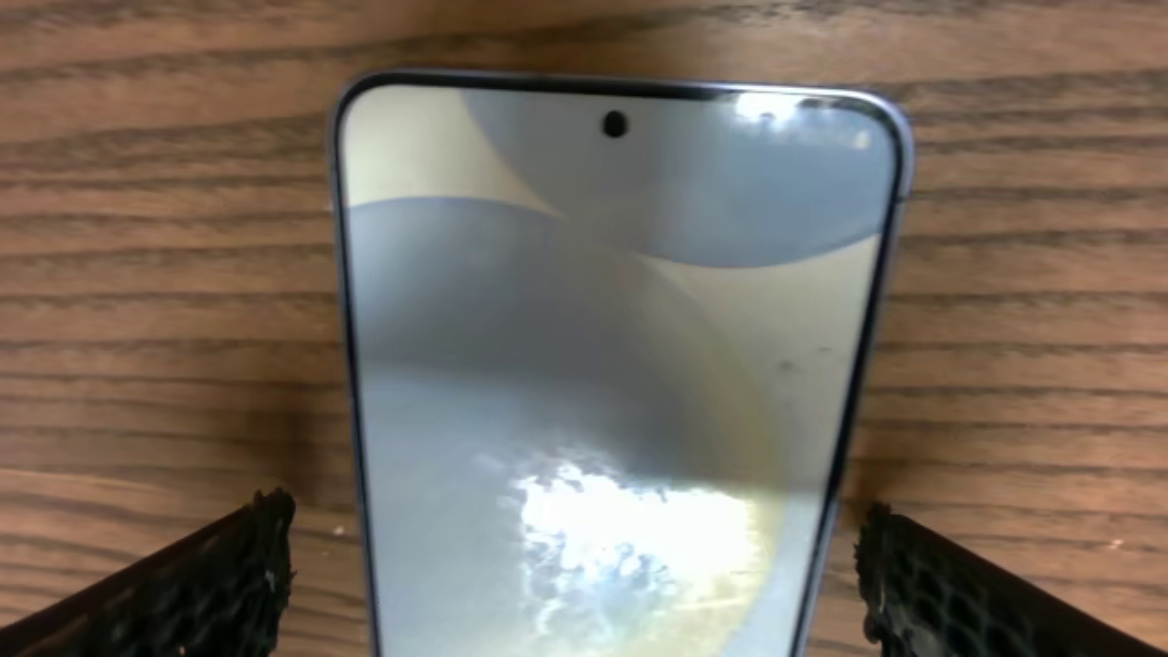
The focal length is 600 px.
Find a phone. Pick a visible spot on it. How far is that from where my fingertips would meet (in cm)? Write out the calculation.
Where the fingertips would meet: at (579, 540), depth ≈ 9.5 cm
Phone: at (614, 236), depth ≈ 8.9 cm
Ahead = object depth - fingertip depth = 8.9 - 9.5 = -0.6 cm
Right of the fingertips ≈ 0.5 cm
Down from the fingertips ≈ -4.8 cm
Distance = √(ahead² + right² + down²) = √((-0.6)² + 0.5² + (-4.8)²) = 4.9 cm
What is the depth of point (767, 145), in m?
0.083
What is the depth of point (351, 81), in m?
0.084
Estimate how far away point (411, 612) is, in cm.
11.3
